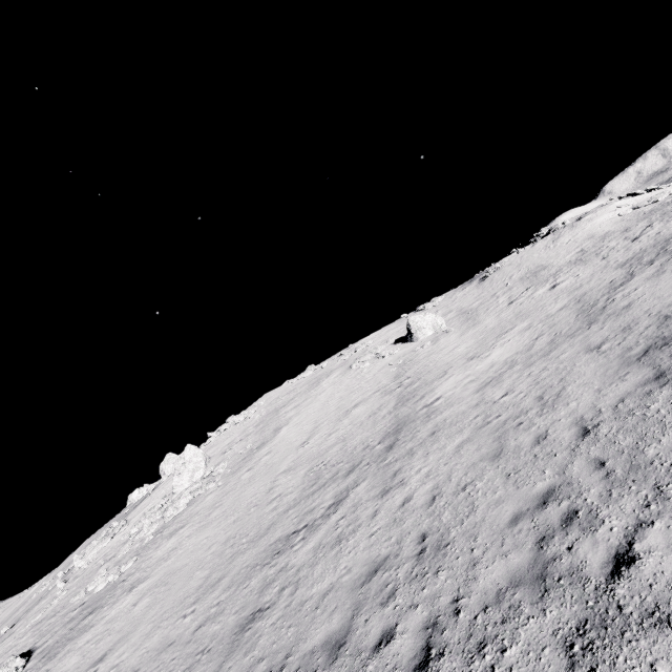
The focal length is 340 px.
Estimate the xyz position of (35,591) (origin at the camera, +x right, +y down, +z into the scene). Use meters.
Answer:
(-43.31, 36.81, 48.38)

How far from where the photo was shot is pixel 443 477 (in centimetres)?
991

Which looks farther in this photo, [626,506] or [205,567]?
[205,567]

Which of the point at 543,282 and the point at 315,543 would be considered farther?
the point at 543,282

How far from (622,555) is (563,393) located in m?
6.01

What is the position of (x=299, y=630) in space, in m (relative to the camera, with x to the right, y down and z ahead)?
(-0.84, 6.80, 7.76)

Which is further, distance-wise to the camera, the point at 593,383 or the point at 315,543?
the point at 315,543

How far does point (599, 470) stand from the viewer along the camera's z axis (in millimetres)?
6508

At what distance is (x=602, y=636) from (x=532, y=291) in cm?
2424

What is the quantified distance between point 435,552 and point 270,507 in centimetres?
1091

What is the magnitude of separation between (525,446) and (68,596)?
30.2m

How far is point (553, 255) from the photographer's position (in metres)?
31.5

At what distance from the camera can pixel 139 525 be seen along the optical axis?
2547 centimetres

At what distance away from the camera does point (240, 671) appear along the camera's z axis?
7746 mm

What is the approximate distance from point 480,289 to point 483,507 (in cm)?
3292

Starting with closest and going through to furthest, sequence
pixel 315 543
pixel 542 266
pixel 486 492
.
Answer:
1. pixel 486 492
2. pixel 315 543
3. pixel 542 266

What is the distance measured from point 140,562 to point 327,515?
1512 centimetres

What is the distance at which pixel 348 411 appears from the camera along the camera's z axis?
22.8 m

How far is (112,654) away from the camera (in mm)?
12406

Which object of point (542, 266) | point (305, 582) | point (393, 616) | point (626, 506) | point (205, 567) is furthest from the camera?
point (542, 266)

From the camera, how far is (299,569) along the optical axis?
399 inches

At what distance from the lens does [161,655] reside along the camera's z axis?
10.5 m

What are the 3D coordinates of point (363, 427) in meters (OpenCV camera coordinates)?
(1.54, 5.10, 18.66)
